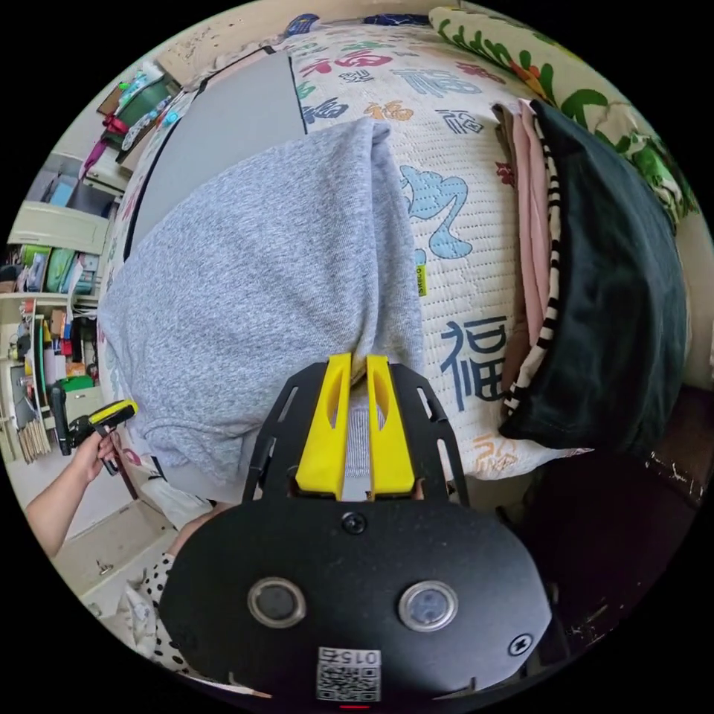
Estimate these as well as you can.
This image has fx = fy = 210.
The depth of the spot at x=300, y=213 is 0.156 metres.
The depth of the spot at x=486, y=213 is 0.164 metres.
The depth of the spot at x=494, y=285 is 0.177 metres.
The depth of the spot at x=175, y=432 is 0.176 metres.
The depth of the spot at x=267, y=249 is 0.159 metres.
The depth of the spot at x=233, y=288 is 0.164 metres.
